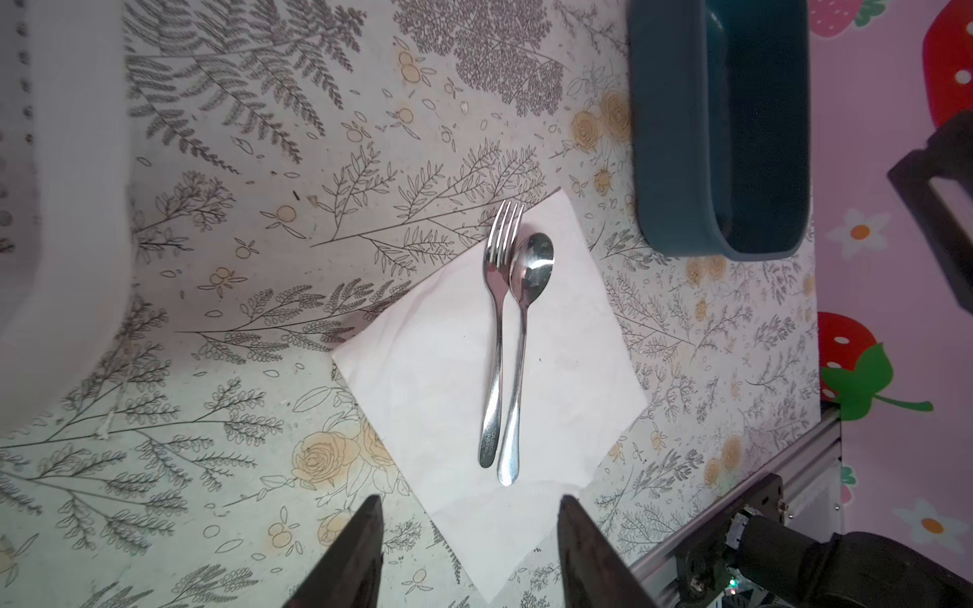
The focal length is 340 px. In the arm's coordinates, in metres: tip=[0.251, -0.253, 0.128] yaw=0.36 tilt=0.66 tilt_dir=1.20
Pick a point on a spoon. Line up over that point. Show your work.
Spoon: at (526, 294)
Spot straight below the gripper: (379, 419)
Error right in the picture ≈ 0.104 m
Error up in the picture ≈ 0.069 m
Picture right, in the arm's axes = (cos(yaw), sin(yaw)) = (cos(0.36), sin(0.36)) = (0.936, 0.352)
Picture up, in the arm's axes = (-sin(yaw), cos(yaw)) = (-0.352, 0.936)
Move = error right × picture right + error up × picture up = 0.104 × (0.936, 0.352) + 0.069 × (-0.352, 0.936) = (0.073, 0.101) m
Target = tip + move = (0.251, -0.253) + (0.073, 0.101) = (0.324, -0.152) m
Length of the move = √(0.073² + 0.101²) = 0.125 m
Lined up before the move (within 0.02 m)? 0.125 ≥ 0.02, so no
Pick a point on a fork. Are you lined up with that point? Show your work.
Fork: at (497, 315)
Spot straight below the gripper: (379, 419)
Error right in the picture ≈ 0.080 m
Error up in the picture ≈ 0.054 m
Picture right, in the arm's axes = (cos(yaw), sin(yaw)) = (cos(0.36), sin(0.36)) = (0.936, 0.352)
Picture up, in the arm's axes = (-sin(yaw), cos(yaw)) = (-0.352, 0.936)
Move = error right × picture right + error up × picture up = 0.080 × (0.936, 0.352) + 0.054 × (-0.352, 0.936) = (0.056, 0.079) m
Target = tip + move = (0.251, -0.253) + (0.056, 0.079) = (0.307, -0.174) m
Length of the move = √(0.056² + 0.079²) = 0.097 m
Lined up (within 0.02 m)? 0.097 ≥ 0.02, so no
